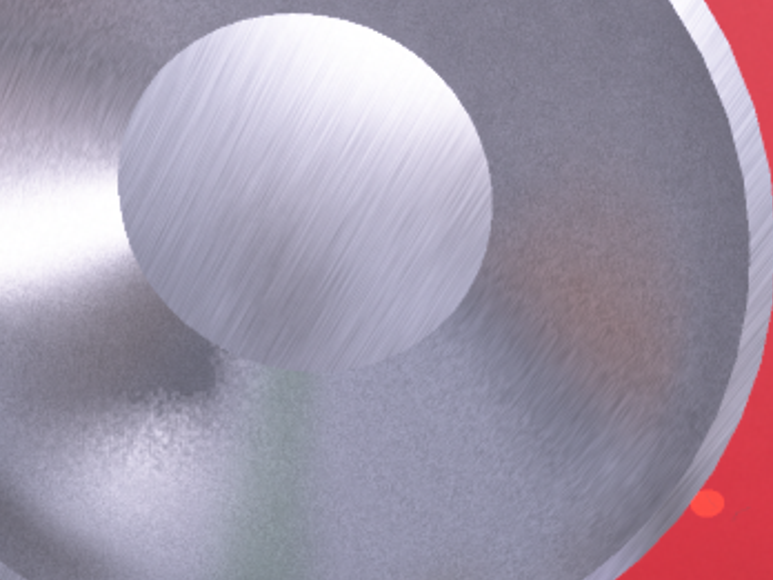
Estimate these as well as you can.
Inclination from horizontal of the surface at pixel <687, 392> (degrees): 57 deg
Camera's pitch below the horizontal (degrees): 65 deg
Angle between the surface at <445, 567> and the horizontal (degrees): 51 deg
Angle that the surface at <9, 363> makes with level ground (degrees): 45 deg
